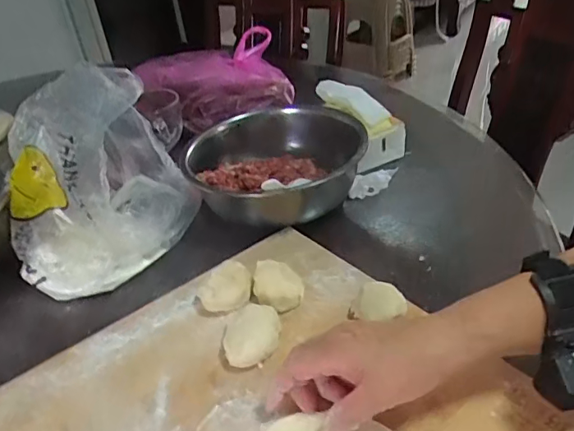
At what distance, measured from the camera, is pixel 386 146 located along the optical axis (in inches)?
27.08

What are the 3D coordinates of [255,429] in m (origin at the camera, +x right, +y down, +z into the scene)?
(-0.023, 0.158, 0.373)

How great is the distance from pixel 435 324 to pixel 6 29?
1892 millimetres

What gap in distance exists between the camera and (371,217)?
0.610 metres

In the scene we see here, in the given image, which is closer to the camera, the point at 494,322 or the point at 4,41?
the point at 494,322

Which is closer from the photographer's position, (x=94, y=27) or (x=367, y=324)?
(x=367, y=324)

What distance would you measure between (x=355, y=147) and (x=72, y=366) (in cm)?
38.9

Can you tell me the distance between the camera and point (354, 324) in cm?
34.7

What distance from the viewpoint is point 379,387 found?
12.89 inches

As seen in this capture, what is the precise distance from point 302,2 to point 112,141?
806 millimetres

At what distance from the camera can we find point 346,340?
34.2cm

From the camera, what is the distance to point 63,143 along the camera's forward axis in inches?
24.96

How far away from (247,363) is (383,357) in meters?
0.132

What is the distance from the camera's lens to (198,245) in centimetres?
58.0

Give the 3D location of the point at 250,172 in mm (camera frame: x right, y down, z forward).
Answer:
(-45, -55, 640)

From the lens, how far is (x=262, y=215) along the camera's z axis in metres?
0.567

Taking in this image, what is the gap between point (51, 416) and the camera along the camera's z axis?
1.312ft

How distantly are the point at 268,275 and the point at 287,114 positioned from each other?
294 mm

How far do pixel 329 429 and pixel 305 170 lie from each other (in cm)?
37.9

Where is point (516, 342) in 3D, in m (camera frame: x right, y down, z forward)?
(0.154, 0.085, 0.332)

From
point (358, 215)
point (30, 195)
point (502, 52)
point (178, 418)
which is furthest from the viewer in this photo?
point (502, 52)

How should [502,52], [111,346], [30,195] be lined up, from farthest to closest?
[502,52]
[30,195]
[111,346]
